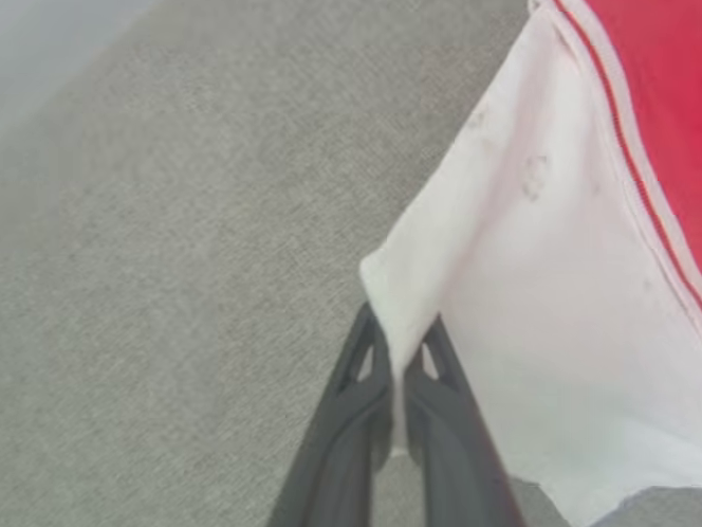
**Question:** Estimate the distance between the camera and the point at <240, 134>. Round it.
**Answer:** That's 10 in.

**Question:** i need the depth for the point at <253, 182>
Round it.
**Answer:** The point at <253, 182> sits about 10 in away.

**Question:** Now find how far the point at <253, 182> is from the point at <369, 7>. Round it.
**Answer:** 4 in

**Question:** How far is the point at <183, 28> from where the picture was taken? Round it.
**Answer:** The depth is 11 in.

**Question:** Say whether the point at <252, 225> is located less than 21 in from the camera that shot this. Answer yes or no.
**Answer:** yes

